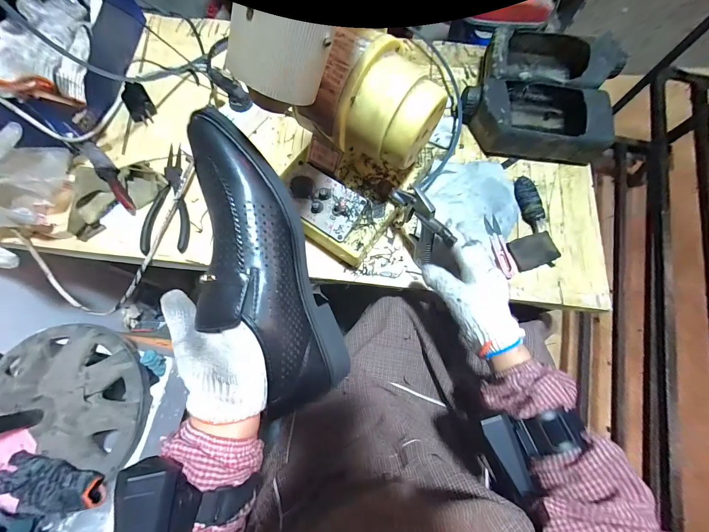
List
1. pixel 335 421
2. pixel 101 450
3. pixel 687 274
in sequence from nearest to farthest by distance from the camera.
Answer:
pixel 335 421
pixel 101 450
pixel 687 274

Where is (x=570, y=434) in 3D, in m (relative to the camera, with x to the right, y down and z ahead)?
(0.203, 0.159, 0.282)

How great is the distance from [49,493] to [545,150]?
37.77 inches

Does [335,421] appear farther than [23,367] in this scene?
No

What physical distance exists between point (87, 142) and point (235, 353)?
499mm

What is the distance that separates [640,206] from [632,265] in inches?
9.29

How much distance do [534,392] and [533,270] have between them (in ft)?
0.744

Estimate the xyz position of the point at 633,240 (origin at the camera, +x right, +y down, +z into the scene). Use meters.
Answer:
(0.960, -0.089, 1.033)

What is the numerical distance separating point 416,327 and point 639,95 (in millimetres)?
936

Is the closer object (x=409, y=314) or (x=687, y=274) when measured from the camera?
(x=409, y=314)

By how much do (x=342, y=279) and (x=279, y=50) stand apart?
308 mm

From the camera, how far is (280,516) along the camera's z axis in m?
0.338

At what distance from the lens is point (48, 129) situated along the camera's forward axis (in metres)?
0.446

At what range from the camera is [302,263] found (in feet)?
0.935

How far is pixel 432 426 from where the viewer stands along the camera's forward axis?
1.370ft

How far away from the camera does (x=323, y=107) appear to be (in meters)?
0.314

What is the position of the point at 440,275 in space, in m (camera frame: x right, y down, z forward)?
(0.106, 0.012, 0.369)

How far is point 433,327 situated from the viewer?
1.583 ft

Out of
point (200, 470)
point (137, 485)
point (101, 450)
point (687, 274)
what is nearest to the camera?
point (137, 485)

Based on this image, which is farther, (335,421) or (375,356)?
(375,356)

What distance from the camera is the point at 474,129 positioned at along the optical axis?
1.694 ft

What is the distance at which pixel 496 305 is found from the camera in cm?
34.0

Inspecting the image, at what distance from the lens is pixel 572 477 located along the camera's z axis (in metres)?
0.265
